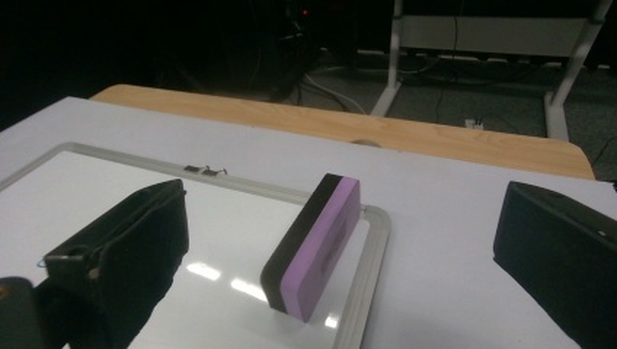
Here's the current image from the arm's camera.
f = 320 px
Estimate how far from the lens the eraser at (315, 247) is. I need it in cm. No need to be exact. 21 centimetres
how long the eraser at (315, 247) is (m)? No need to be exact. 0.11 metres
